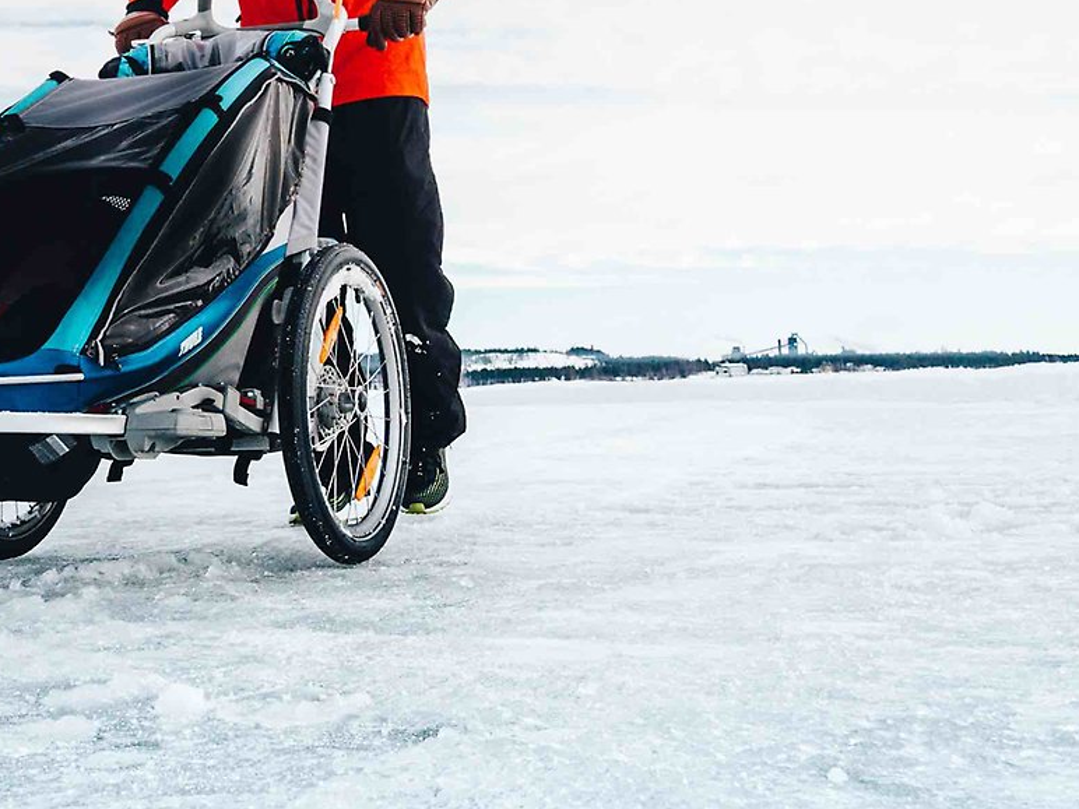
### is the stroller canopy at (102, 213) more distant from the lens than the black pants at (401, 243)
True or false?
false

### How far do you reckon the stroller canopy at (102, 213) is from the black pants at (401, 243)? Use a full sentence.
Taking depth into account, the stroller canopy at (102, 213) and the black pants at (401, 243) are 102.2 cm apart.

